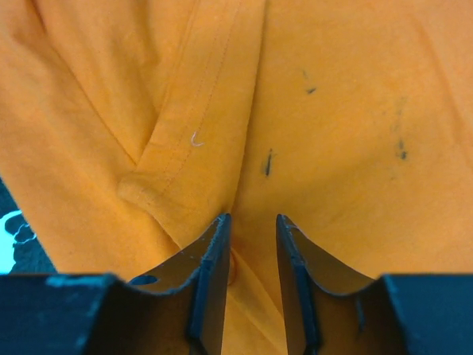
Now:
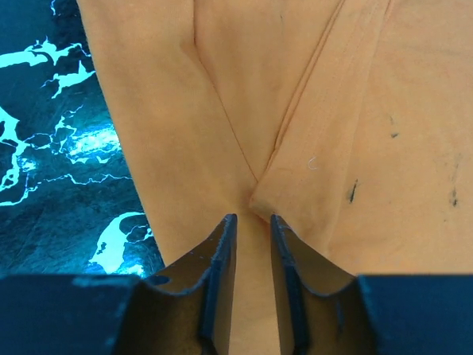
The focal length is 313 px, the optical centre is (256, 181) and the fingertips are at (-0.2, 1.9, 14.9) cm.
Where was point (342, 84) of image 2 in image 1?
[229, 43]
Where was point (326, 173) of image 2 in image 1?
[215, 147]
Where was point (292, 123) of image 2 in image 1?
[171, 99]
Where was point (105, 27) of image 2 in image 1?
out of view
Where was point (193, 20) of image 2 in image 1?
[31, 6]
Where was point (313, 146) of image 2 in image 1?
[198, 119]
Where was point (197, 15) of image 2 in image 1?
[39, 1]
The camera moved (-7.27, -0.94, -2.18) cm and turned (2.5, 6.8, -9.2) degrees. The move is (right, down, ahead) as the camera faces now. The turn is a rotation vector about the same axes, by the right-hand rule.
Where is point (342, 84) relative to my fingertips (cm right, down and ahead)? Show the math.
In image 1: (229, 43)
Lens distortion: small
With the camera's turn undone = (229, 43) rotated by (-2.5, -6.8, 9.2) degrees = (213, 52)
Shift in x = 213 − 342 = -129 px
Pixels from centre = 213 − 256 = -43 px
Depth = (focal length × move right − pixels from centre × move ahead) ÷ shift = (313 × (-7.27) − (-43) × (-2.18)) ÷ (-129) = (-2275.51 − 93.74) ÷ (-129) = -2369.25 ÷ (-129) = 18.4 cm
Right of the camera = (x − centre x) × depth ÷ focal length = (342 − 256) × 18.4 ÷ 313 = 5.1 cm
Down from the camera = (y − centre y) × depth ÷ focal length = (84 − 181) × 18.4 ÷ 313 = -5.7 cm
Offset = (right, down, depth) − fingertips = (5.1, -5.7, 18.4) − (-0.2, 1.9, 14.9) = (5.3, -7.6, 3.5) cm
Would closing now pinch that exact spot? no
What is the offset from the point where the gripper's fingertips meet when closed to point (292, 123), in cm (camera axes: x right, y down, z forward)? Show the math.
In image 1: (171, 99)
Lens distortion: small
With the camera's turn undone = (171, 99) rotated by (-2.5, -6.8, 9.2) degrees = (145, 95)
Shift in x = 145 − 292 = -147 px
Pixels from centre = 145 − 256 = -111 px
Depth = (focal length × move right − pixels from centre × move ahead) ÷ shift = (313 × (-7.27) − (-111) × (-2.18)) ÷ (-147) = (-2275.51 − 241.98) ÷ (-147) = -2517.49 ÷ (-147) = 17.1 cm
Right of the camera = (x − centre x) × depth ÷ focal length = (292 − 256) × 17.1 ÷ 313 = 2.0 cm
Down from the camera = (y − centre y) × depth ÷ focal length = (123 − 181) × 17.1 ÷ 313 = -3.2 cm
Offset = (right, down, depth) − fingertips = (2.0, -3.2, 17.1) − (-0.2, 1.9, 14.9) = (2.2, -5.1, 2.2) cm
Would closing now pinch that exact spot? no
